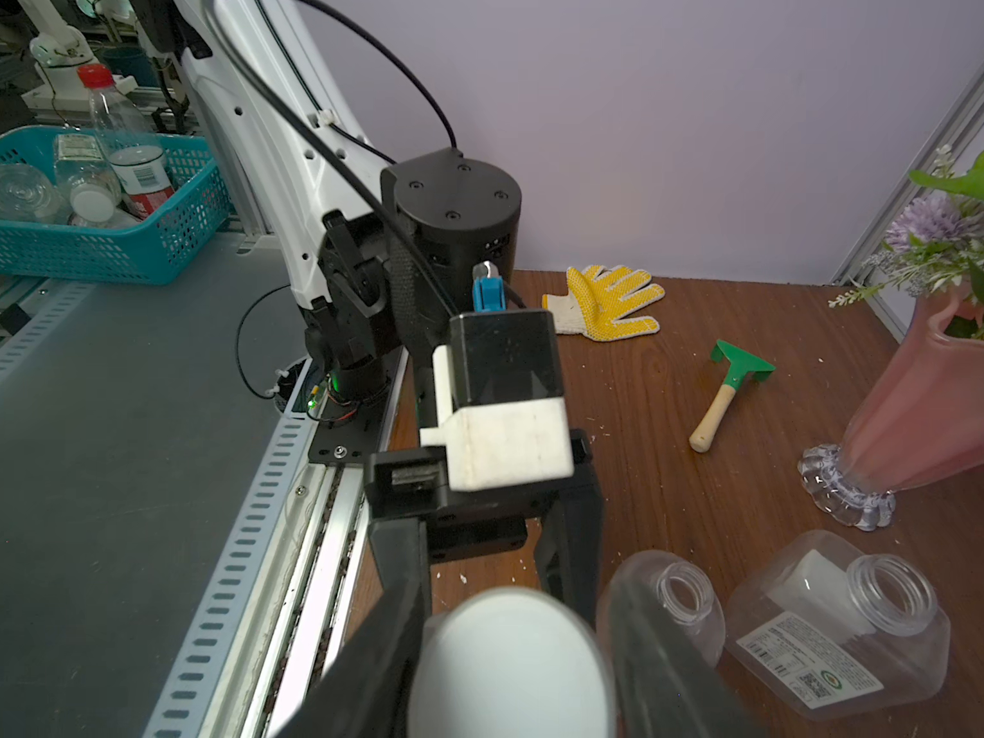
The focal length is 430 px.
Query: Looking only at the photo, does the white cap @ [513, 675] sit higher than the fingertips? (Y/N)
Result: N
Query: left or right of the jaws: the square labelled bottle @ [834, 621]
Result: right
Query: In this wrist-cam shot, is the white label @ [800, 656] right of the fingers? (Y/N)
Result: Y
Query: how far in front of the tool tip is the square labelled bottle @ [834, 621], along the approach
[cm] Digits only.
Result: 11.4
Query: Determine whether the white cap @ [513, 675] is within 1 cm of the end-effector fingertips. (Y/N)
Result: N
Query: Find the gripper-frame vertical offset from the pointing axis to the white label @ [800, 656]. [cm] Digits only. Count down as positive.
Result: 22.9
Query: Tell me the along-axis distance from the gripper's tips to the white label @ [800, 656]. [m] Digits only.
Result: 0.126
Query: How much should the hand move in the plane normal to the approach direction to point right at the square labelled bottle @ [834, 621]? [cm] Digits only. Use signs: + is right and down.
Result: [21.0, 17.4]
